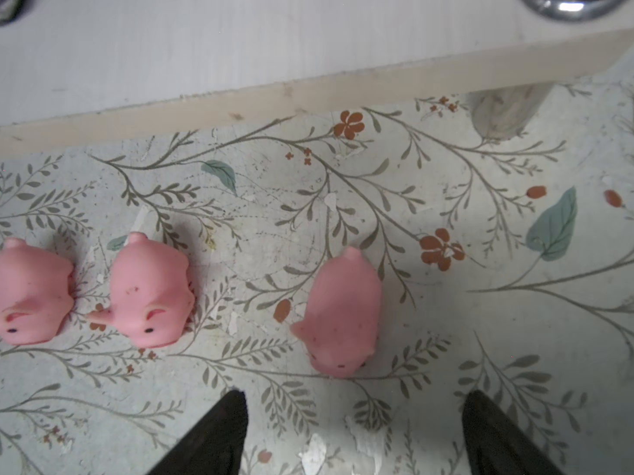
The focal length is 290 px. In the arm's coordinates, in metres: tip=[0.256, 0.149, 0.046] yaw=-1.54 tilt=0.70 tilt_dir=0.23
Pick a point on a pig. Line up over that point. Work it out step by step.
Pig: pixel (152, 297)
Spot straight below the gripper: (366, 379)
Error right in the image ~ -0.090 m
Error up in the image ~ 0.034 m
Image right, in the arm's axes = (cos(yaw), sin(yaw)) = (cos(-1.54), sin(-1.54)) = (0.031, -1.000)
Image up, in the arm's axes = (-sin(yaw), cos(yaw)) = (1.000, 0.031)
Move = error right * image right + error up * image up = -0.090 * (0.031, -1.000) + 0.034 * (1.000, 0.031) = (0.031, 0.091) m
New position = tip + move = (0.256, 0.149) + (0.031, 0.091) = (0.287, 0.240) m
Distance to move = sqrt(0.031**2 + 0.091**2) = 0.096 m
Lined up to begin with (within 0.02 m)? 0.096 >= 0.02, so no
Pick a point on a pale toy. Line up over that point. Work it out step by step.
Pale toy: pixel (21, 310)
Spot straight below the gripper: (366, 379)
Error right in the image ~ -0.157 m
Error up in the image ~ 0.030 m
Image right, in the arm's axes = (cos(yaw), sin(yaw)) = (cos(-1.54), sin(-1.54)) = (0.031, -1.000)
Image up, in the arm's axes = (-sin(yaw), cos(yaw)) = (1.000, 0.031)
Move = error right * image right + error up * image up = -0.157 * (0.031, -1.000) + 0.030 * (1.000, 0.031) = (0.025, 0.158) m
New position = tip + move = (0.256, 0.149) + (0.025, 0.158) = (0.281, 0.307) m
Distance to move = sqrt(0.025**2 + 0.158**2) = 0.160 m
Lined up to begin with (within 0.02 m)? 0.160 >= 0.02, so no
